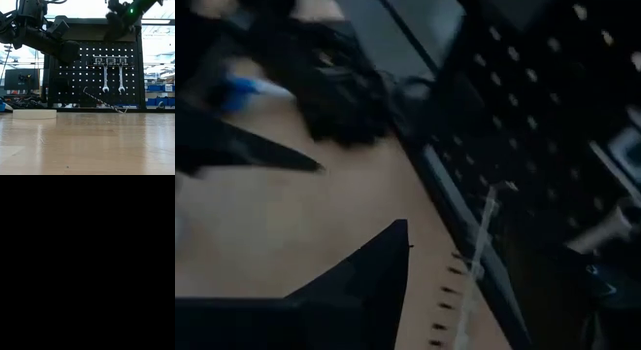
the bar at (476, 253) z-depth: 394 millimeters
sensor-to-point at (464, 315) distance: 362 millimeters
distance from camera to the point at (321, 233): 375 millimeters
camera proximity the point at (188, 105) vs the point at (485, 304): the point at (188, 105)
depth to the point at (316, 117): 445 millimeters
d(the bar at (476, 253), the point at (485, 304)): 60 millimeters
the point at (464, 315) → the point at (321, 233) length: 192 millimeters
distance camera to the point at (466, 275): 394 millimeters
